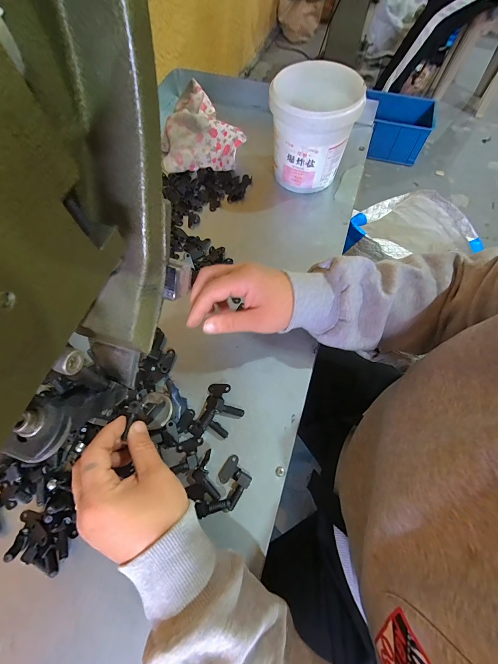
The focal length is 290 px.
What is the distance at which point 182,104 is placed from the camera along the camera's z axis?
49.6 cm

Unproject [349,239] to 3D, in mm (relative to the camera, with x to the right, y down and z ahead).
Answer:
(248, -228, 705)

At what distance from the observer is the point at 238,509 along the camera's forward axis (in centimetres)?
28.7

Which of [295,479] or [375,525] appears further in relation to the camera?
[295,479]

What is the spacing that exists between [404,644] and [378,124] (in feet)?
6.464

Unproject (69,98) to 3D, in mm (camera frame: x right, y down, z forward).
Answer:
(-72, -93, 114)

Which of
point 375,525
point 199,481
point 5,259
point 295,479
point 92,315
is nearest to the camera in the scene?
point 5,259

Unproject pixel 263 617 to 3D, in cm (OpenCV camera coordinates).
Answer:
(1.1, 20.4, 20.4)

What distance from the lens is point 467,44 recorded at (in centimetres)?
173.5

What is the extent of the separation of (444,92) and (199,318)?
2740 millimetres

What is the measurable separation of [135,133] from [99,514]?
23.1 cm

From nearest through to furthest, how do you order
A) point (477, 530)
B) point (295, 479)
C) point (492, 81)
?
point (477, 530), point (295, 479), point (492, 81)

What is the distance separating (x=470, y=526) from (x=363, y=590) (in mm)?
112

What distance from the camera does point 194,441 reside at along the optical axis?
31.2 cm

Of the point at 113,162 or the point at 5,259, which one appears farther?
the point at 113,162

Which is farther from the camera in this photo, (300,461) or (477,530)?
(300,461)

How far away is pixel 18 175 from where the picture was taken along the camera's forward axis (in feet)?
0.253

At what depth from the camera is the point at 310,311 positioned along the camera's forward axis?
0.286 m

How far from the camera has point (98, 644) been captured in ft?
0.811

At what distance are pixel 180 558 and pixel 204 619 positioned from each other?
37 millimetres

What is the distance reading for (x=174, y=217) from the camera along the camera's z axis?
44.2 centimetres

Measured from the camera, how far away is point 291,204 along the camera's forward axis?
18.10 inches

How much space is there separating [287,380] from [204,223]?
0.889ft
